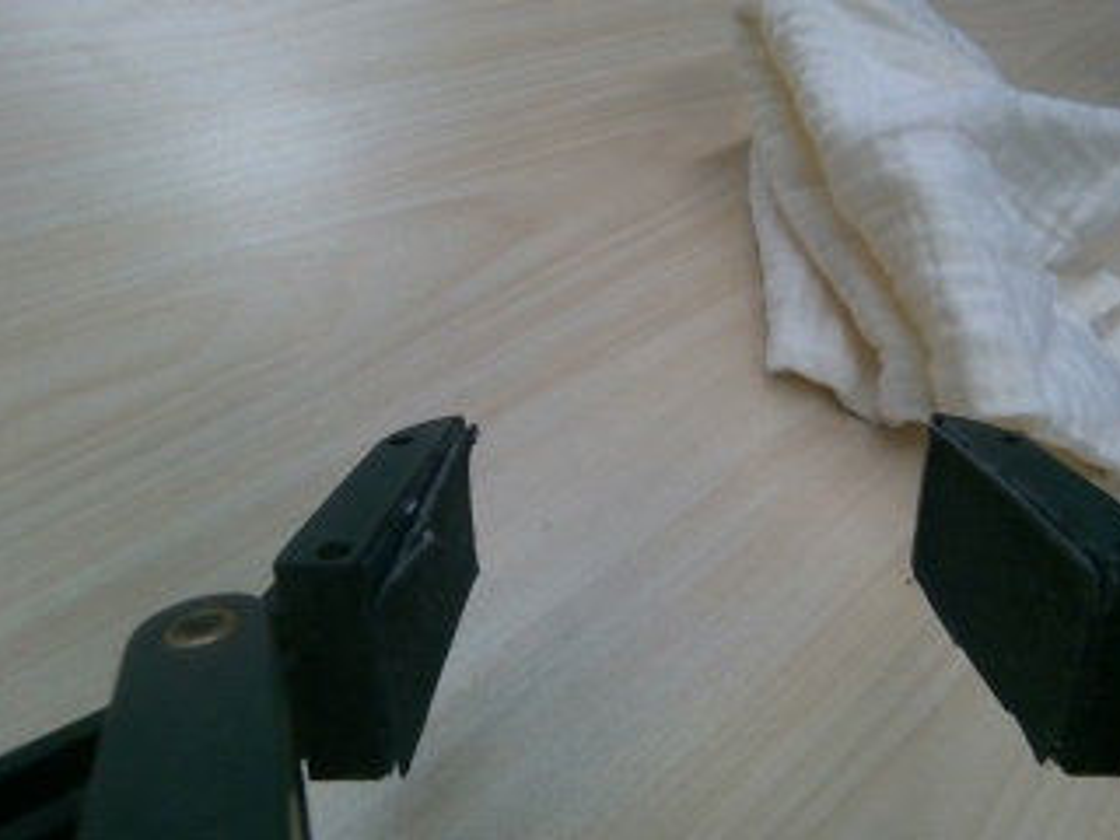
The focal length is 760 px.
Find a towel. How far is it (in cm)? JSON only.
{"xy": [939, 183], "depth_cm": 18.8}
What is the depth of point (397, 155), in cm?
22.8
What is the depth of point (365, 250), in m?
0.203
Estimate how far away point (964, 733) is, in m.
0.159
